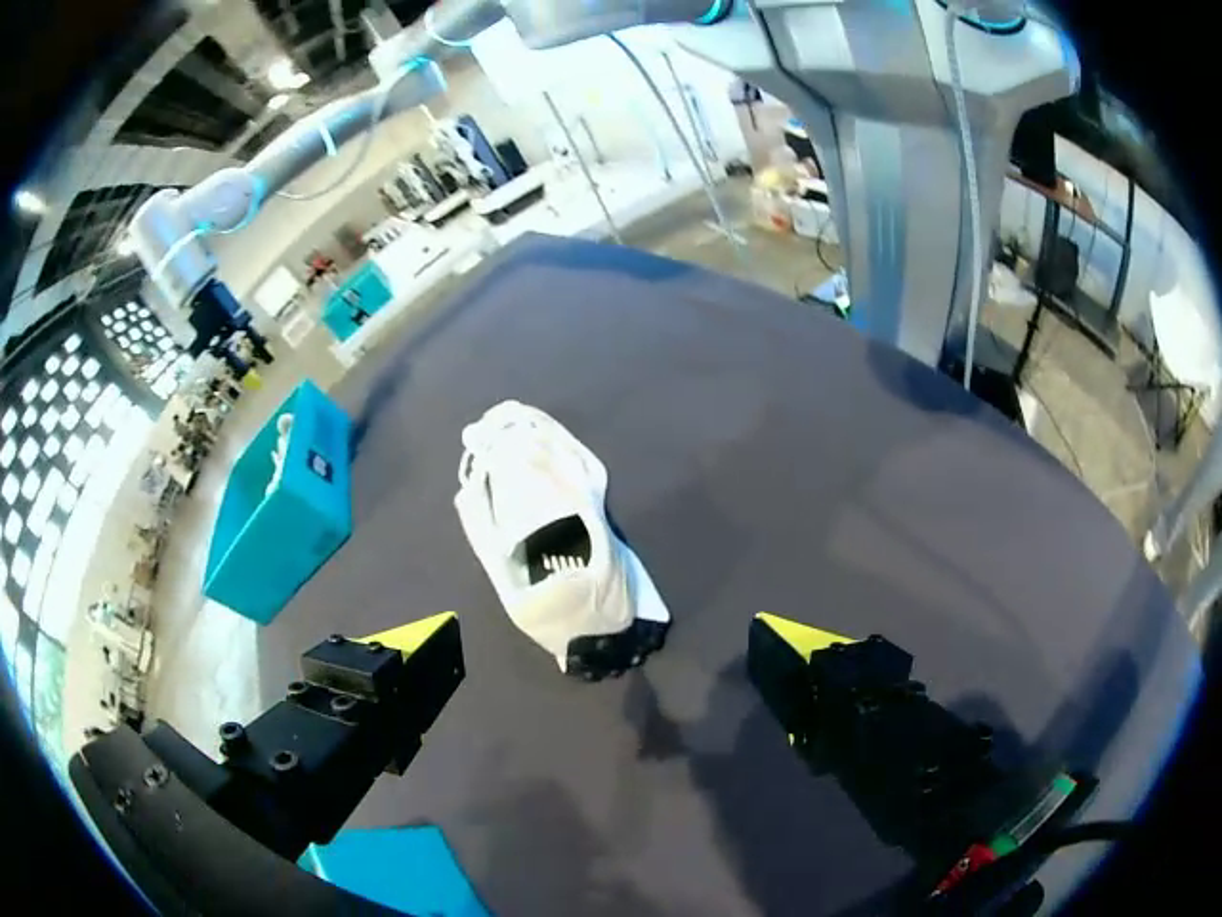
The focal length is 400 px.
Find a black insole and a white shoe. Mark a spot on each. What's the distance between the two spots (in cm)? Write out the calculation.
Black insole: pixel (562, 539), depth ≈ 29.1 cm
White shoe: pixel (569, 583), depth ≈ 20.7 cm
Offset in the image plane ≈ 1.6 cm
Depth offset = 29.1 − 20.7 = 8.4 cm
Distance = √(offset in the image plane² + depth offset²) = √(1.6² + 8.4²) = 8.6 cm
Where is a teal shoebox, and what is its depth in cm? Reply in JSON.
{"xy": [371, 285], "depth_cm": 125.8}
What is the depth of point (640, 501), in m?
0.35
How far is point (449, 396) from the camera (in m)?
0.59
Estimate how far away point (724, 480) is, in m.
0.33
